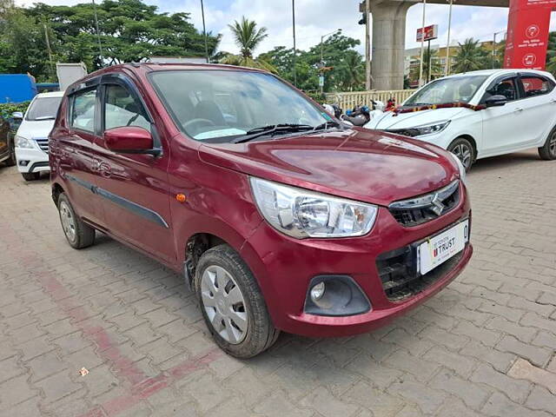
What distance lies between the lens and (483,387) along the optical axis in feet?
6.73

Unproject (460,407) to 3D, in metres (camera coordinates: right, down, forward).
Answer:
(0.87, 0.94, 1.94)

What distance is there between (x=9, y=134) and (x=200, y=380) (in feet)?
34.1

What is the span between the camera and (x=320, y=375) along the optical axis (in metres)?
2.22

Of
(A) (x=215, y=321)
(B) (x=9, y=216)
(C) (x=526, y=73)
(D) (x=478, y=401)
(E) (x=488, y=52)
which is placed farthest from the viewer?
(E) (x=488, y=52)

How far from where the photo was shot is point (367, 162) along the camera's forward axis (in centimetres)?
223

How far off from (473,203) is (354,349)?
354cm

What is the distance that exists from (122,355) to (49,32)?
41668 mm

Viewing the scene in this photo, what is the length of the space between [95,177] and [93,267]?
101cm

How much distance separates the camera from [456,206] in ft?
7.89

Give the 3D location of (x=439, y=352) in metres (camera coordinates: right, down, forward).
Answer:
(0.93, 0.83, 2.35)

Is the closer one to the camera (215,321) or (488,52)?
(215,321)

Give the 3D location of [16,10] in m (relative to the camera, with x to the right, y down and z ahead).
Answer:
(-23.29, -17.63, 36.41)

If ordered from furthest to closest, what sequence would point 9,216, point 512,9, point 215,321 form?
point 512,9
point 9,216
point 215,321

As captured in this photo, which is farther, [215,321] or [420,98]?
[420,98]

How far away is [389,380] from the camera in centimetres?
215

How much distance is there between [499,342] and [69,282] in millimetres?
3364

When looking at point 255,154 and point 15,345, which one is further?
point 15,345

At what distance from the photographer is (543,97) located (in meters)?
7.16

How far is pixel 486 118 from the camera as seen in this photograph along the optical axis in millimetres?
6523

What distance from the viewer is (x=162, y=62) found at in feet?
10.3

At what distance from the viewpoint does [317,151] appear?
232cm

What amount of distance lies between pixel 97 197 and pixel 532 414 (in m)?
3.29
